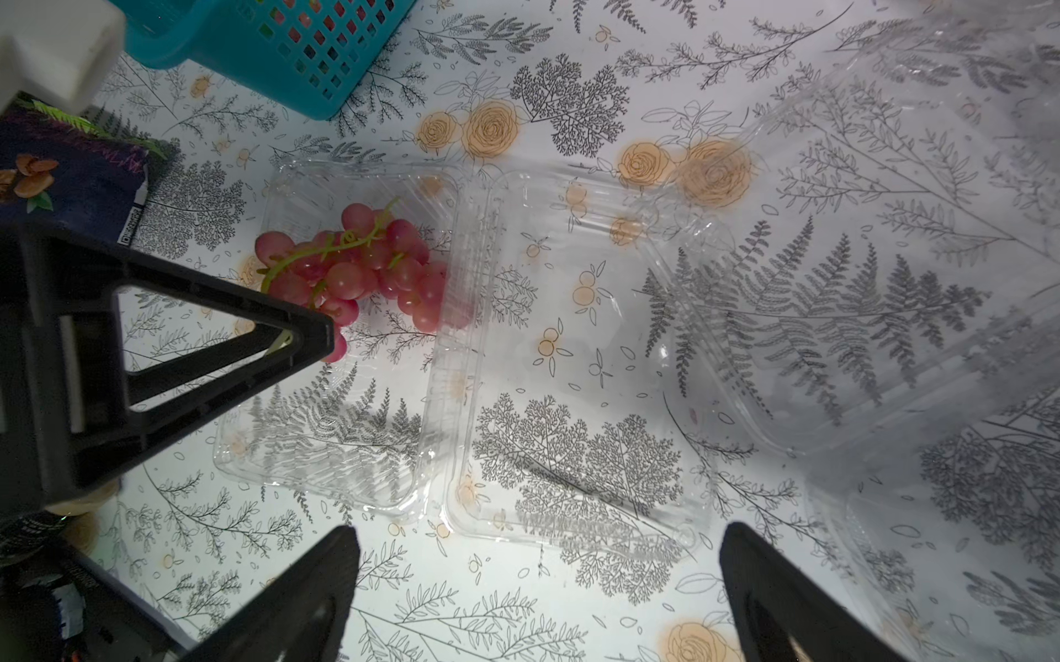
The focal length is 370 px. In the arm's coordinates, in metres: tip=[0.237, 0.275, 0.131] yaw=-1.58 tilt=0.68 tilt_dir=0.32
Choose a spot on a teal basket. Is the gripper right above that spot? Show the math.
Teal basket: pixel (300, 49)
Where the gripper would land: (589, 469)
Gap right in the image ≈ -0.170 m
Gap up in the image ≈ 0.237 m
Image right, in the arm's axes = (cos(yaw), sin(yaw)) = (cos(-1.58), sin(-1.58)) = (-0.009, -1.000)
Image up, in the arm's axes = (-sin(yaw), cos(yaw)) = (1.000, -0.009)
Move = gap right × image right + gap up × image up = -0.170 × (-0.009, -1.000) + 0.237 × (1.000, -0.009) = (0.239, 0.168) m
New position = tip + move = (0.237, 0.275) + (0.239, 0.168) = (0.476, 0.443) m
Length of the move = √(0.239² + 0.168²) = 0.292 m
Lined up (within 0.02 m)? 0.292 ≥ 0.02, so no
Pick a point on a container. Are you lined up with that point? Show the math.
Container: pixel (351, 433)
Where the gripper would land: (589, 469)
Gap right in the image ≈ -0.159 m
Gap up in the image ≈ 0.015 m
Image right, in the arm's axes = (cos(yaw), sin(yaw)) = (cos(-1.58), sin(-1.58)) = (-0.009, -1.000)
Image up, in the arm's axes = (-sin(yaw), cos(yaw)) = (1.000, -0.009)
Move = gap right × image right + gap up × image up = -0.159 × (-0.009, -1.000) + 0.015 × (1.000, -0.009) = (0.016, 0.159) m
New position = tip + move = (0.237, 0.275) + (0.016, 0.159) = (0.253, 0.434) m
Length of the move = √(0.016² + 0.159²) = 0.160 m
Lined up (within 0.02 m)? 0.160 ≥ 0.02, so no
